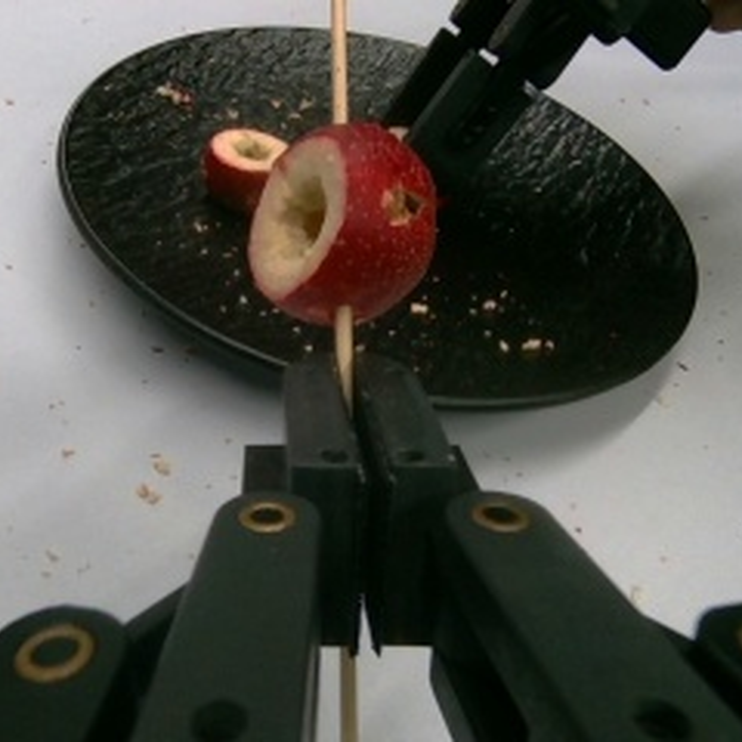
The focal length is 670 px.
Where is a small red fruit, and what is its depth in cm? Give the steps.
Location: (341, 239)
Opposite edges: (341, 125), (341, 304)
Size in the image = 304 - 125 = 179 px
Real size ≈ 2.3 cm
Depth = focal length * real size / size in the image = 670 * 2.3 / 179 = 8.6 cm
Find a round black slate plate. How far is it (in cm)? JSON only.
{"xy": [545, 310], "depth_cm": 20.0}
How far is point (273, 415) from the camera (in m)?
0.176
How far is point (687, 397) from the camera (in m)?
0.204
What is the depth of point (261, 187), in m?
0.204
